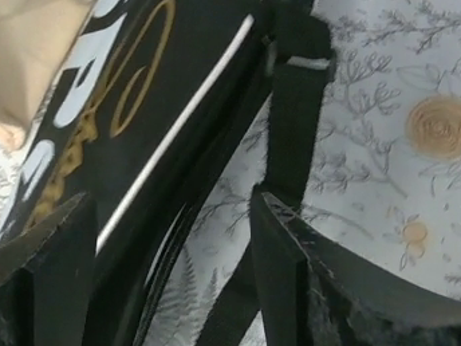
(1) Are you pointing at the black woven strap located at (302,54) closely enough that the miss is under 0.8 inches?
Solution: No
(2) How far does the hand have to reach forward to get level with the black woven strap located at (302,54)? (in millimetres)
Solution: Roughly 59 millimetres
